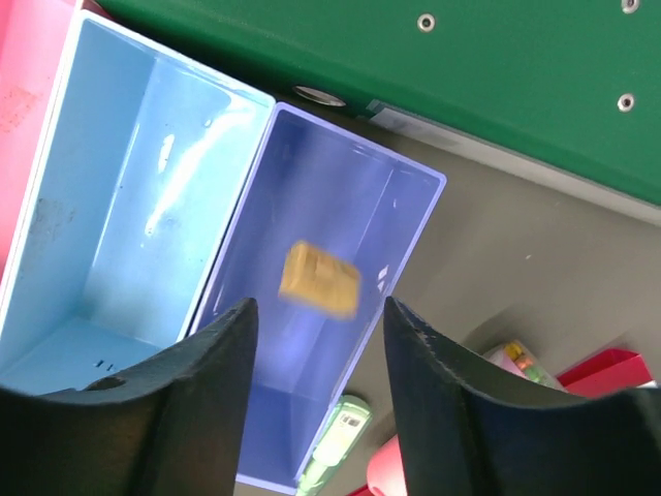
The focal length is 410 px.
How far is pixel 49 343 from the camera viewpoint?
0.692 ft

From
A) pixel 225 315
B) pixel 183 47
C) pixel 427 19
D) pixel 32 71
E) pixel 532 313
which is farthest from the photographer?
pixel 532 313

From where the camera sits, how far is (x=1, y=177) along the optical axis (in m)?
0.222

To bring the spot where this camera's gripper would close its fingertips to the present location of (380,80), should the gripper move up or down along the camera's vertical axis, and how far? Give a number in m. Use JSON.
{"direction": "up", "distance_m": 0.083}

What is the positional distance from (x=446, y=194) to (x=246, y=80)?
0.414ft

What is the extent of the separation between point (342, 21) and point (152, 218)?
15.0 cm

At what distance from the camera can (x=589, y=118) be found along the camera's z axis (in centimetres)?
15.3

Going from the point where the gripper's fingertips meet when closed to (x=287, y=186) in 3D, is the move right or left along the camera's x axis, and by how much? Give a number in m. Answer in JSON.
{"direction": "left", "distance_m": 0.020}

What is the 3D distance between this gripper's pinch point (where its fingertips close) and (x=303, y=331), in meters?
0.107

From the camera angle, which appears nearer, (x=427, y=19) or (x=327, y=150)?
(x=427, y=19)

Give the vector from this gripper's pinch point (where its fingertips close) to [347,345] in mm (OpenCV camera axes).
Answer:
(12, 25, 46)

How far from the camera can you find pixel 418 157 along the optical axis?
23.0 cm

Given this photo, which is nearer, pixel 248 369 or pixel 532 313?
pixel 248 369

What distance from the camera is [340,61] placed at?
0.476 feet

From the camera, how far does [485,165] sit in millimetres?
232

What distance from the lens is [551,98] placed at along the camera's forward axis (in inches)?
5.95

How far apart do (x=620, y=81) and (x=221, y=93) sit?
18.0cm

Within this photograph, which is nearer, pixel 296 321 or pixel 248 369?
pixel 248 369

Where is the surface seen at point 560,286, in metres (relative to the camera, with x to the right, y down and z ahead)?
(0.145, 0.022, 0.254)

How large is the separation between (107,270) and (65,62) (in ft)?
0.412

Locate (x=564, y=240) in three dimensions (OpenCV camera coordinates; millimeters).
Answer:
(143, -7, 246)

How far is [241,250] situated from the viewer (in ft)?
0.775

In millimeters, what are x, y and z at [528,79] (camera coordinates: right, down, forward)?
(74, -64, 149)

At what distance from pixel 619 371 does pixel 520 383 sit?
0.242 metres

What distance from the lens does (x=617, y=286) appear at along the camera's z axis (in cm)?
25.6

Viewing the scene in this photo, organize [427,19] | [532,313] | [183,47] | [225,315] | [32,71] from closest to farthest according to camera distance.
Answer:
1. [225,315]
2. [427,19]
3. [183,47]
4. [32,71]
5. [532,313]

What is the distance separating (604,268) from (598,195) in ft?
0.255
